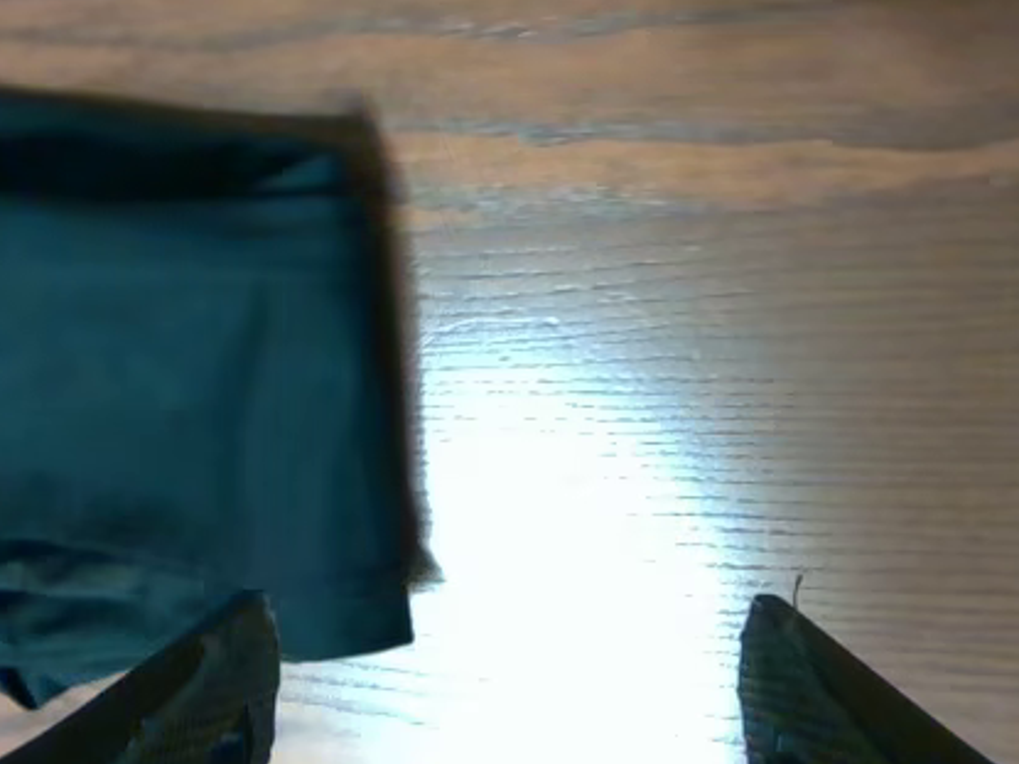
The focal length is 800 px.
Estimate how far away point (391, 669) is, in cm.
27.1
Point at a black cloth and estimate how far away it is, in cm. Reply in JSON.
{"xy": [67, 440], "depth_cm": 25.6}
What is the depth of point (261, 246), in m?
0.228
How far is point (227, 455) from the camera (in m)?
0.247
